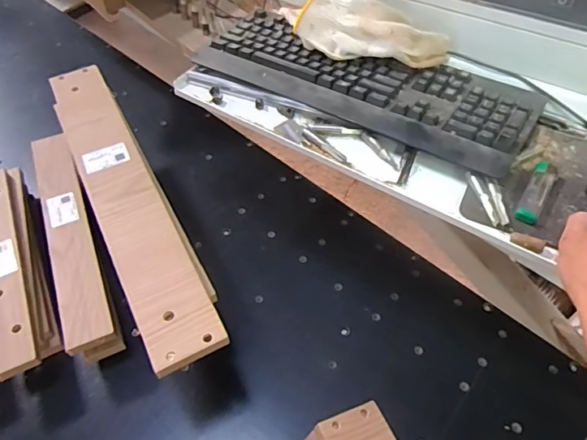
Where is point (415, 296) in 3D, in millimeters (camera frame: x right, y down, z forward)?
(179, 113, 684)

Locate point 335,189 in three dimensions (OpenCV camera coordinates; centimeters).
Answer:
(19.1, -13.9, 210.5)

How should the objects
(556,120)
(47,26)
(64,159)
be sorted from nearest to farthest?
(556,120) → (64,159) → (47,26)

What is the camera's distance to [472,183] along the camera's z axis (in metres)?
0.51

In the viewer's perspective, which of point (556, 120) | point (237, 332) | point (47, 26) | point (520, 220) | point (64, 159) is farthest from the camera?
point (47, 26)

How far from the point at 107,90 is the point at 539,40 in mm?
634

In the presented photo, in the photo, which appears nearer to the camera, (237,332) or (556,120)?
(556,120)

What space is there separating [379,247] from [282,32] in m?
0.36

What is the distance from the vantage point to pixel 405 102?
569 millimetres

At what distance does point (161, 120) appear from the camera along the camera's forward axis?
0.93 m

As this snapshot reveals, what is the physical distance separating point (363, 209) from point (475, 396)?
4.913ft

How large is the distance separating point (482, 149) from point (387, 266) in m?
0.26

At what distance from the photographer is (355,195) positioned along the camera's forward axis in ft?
6.91

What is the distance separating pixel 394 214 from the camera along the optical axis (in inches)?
81.22

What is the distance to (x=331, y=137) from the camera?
578 millimetres

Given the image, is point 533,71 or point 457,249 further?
point 457,249

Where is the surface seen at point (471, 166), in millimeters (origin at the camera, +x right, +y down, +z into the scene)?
(197, -59, 518)

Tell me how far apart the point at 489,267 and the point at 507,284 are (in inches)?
2.18

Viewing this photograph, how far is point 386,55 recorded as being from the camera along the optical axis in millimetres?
605

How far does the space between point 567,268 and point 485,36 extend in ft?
1.09

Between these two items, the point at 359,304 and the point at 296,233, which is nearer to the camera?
the point at 359,304

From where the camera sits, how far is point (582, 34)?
53.9 centimetres

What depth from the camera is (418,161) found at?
0.55m
